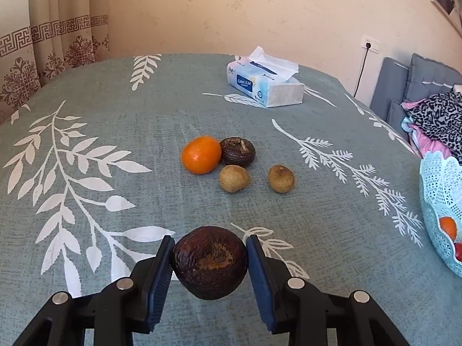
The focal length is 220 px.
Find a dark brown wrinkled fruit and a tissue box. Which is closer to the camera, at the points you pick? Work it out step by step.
Dark brown wrinkled fruit: pixel (210, 265), depth ≈ 10.1 cm
Tissue box: pixel (265, 84), depth ≈ 32.0 cm
Compare the depths: 10.1 < 32.0
Closer to the camera: dark brown wrinkled fruit
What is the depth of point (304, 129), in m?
0.306
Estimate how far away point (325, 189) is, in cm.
22.2
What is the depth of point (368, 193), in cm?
22.2
